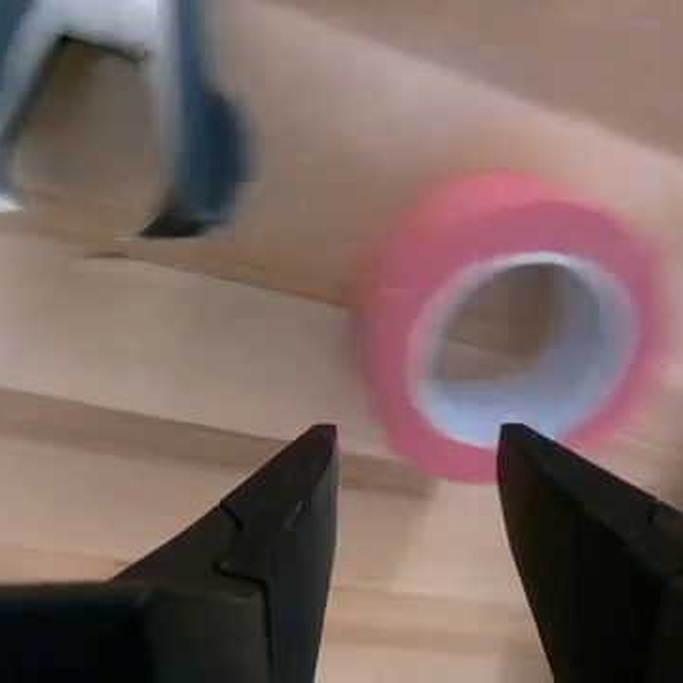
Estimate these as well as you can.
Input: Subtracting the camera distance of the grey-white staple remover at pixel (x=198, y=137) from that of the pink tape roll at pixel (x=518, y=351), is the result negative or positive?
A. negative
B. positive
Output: B.
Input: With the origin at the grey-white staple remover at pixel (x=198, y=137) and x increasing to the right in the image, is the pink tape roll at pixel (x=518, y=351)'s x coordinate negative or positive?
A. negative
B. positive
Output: B.
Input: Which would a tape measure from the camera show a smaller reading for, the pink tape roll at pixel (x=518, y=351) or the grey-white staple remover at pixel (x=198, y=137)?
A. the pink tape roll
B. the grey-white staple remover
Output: B.
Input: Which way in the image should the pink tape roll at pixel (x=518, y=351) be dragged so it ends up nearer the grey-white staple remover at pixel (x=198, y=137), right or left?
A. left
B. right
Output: A.
